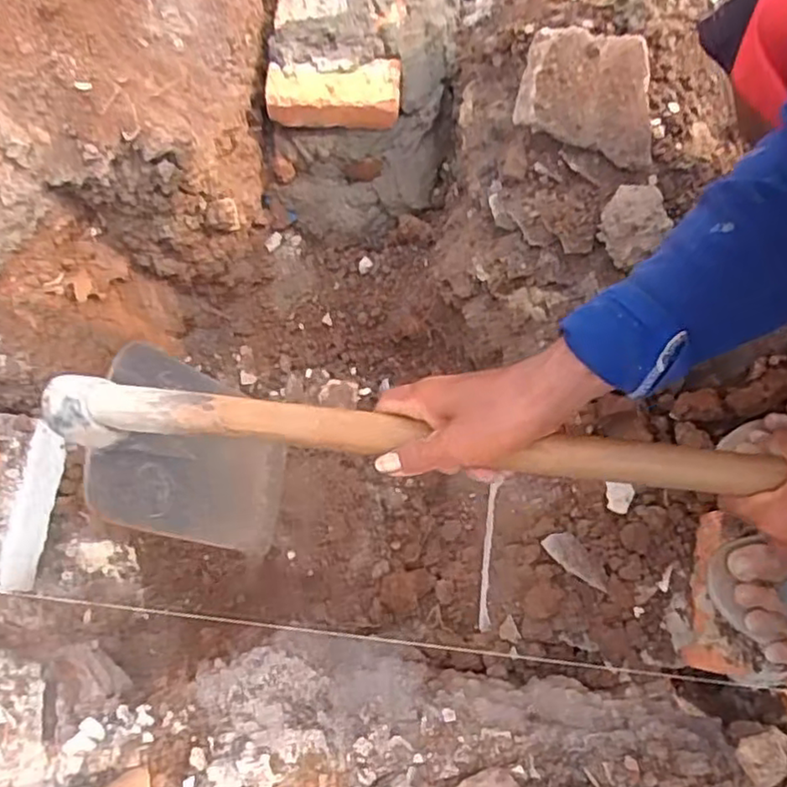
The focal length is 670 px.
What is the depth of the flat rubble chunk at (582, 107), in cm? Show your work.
Opposite edges: (619, 35), (619, 170)
True size ≈ 12.7 cm
Size in the image = 170 - 35 = 135 px
Distance = focal length × true size / size in the image = 670 × 12.7 / 135 = 63.0 cm
